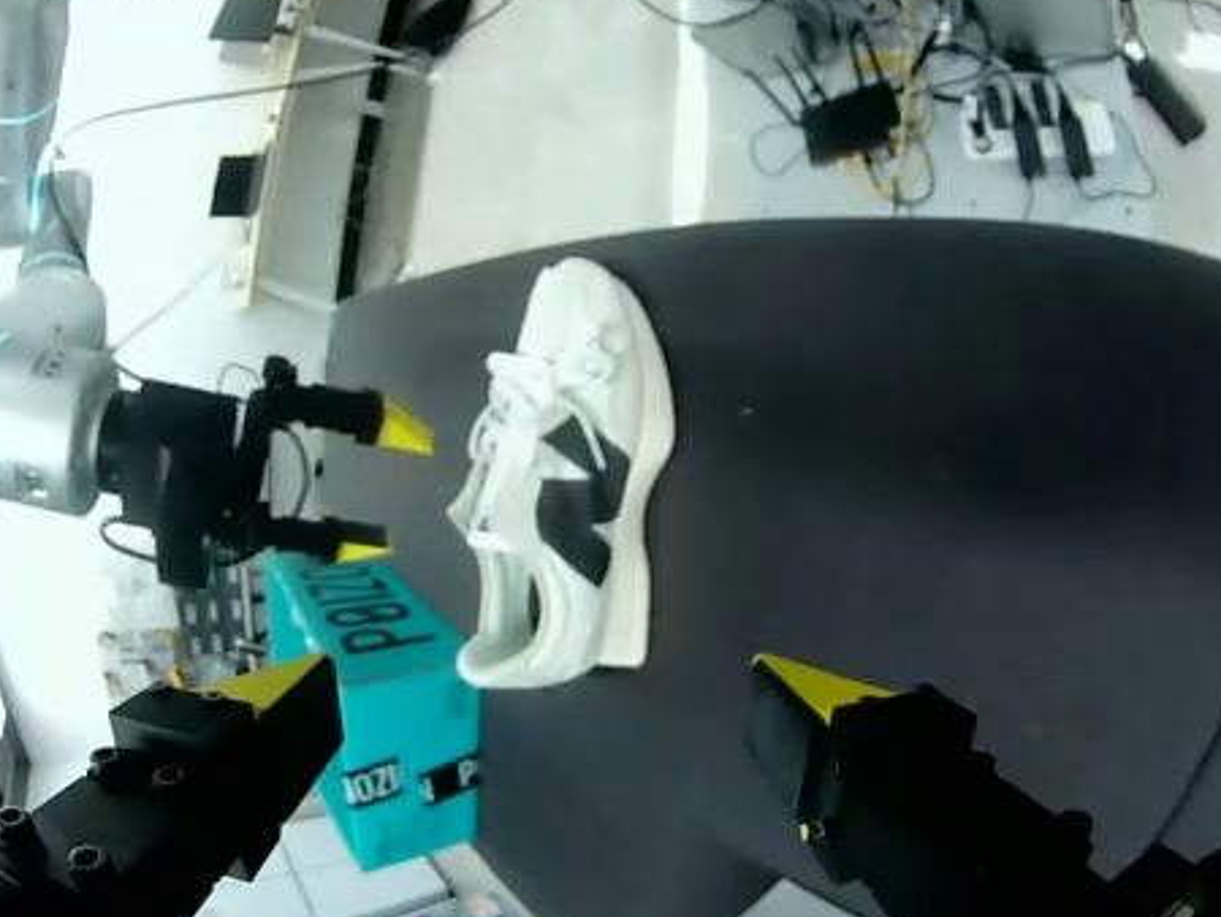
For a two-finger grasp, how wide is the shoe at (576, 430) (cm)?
Close to 11.3 cm.
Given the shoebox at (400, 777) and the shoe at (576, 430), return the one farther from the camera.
The shoebox is deeper.
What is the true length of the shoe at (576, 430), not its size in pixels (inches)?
I'd say 11.0 in.
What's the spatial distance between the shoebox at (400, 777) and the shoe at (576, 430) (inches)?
17.0 in or so.
